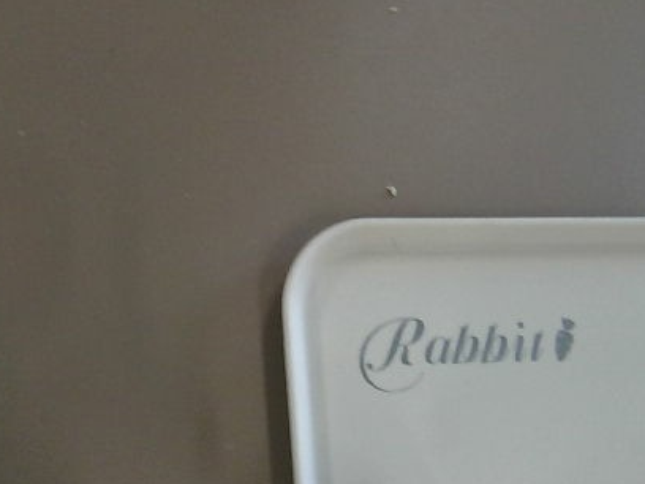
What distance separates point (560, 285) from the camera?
1.022 feet

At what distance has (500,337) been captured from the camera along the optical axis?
301mm

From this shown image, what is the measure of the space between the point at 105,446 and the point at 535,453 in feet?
0.548

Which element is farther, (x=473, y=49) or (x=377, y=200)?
(x=473, y=49)

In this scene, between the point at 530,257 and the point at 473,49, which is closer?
the point at 530,257

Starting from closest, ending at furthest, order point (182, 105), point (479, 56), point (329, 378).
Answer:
point (329, 378), point (182, 105), point (479, 56)

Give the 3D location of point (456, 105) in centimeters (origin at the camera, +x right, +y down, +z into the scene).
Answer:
(5.8, -5.9, 33.0)

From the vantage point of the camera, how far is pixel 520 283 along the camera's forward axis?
308 millimetres

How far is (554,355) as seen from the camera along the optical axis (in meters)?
0.303

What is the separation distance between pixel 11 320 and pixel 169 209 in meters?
0.074

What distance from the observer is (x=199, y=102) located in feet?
1.017

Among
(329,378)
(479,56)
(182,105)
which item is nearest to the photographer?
(329,378)

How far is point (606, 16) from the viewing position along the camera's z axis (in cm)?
35.6

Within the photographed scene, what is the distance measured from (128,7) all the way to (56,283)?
12.3cm

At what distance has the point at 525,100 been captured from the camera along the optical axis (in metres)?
0.336

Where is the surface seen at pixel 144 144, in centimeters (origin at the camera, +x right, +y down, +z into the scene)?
(-7.3, -4.0, 30.1)

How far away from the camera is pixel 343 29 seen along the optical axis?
33.1 centimetres

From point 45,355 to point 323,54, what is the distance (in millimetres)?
171

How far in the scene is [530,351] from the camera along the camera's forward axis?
30.2cm

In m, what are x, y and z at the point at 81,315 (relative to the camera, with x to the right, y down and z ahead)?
(-0.093, 0.028, 0.278)

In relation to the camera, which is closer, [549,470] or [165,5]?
[549,470]

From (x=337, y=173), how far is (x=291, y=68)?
1.99 inches

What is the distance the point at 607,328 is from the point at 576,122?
9.3cm
